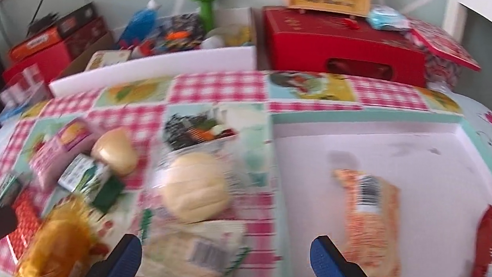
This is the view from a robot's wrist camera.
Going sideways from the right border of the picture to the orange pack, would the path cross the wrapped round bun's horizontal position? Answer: no
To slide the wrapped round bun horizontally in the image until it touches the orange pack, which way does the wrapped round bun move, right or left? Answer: right
